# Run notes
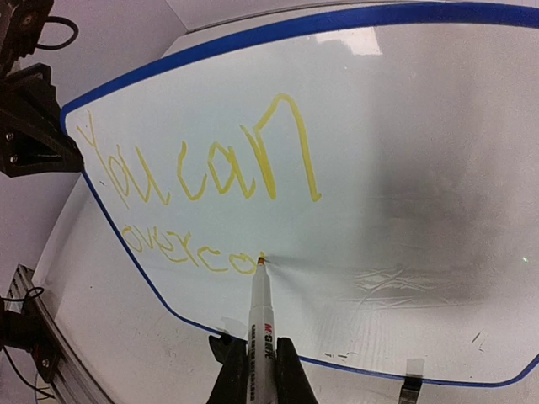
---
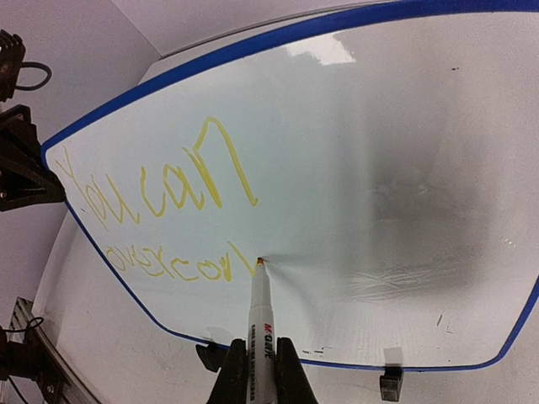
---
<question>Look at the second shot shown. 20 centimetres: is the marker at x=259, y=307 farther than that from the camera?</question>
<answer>No.</answer>
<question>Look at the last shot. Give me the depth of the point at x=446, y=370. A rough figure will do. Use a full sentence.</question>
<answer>The z-distance from the camera to the point at x=446, y=370 is 15 centimetres.</answer>
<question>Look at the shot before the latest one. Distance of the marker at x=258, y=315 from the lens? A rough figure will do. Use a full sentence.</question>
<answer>The marker at x=258, y=315 appears at a camera distance of 11 centimetres.</answer>
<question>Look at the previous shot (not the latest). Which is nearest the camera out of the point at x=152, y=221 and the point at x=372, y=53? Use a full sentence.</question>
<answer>Of the point at x=152, y=221 and the point at x=372, y=53, the camera is closer to the point at x=372, y=53.</answer>
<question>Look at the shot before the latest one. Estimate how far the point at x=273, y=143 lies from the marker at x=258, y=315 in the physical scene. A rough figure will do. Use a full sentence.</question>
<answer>As the crow flies, the marker at x=258, y=315 to the point at x=273, y=143 is 7 centimetres.</answer>
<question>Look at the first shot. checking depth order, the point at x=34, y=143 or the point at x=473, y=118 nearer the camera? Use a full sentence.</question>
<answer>Weighing the point at x=34, y=143 against the point at x=473, y=118 for camera distance, the nearer is the point at x=473, y=118.</answer>
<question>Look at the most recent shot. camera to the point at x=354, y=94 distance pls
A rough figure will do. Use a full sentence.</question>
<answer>Along the camera's viewing axis, the point at x=354, y=94 is 8 centimetres out.</answer>
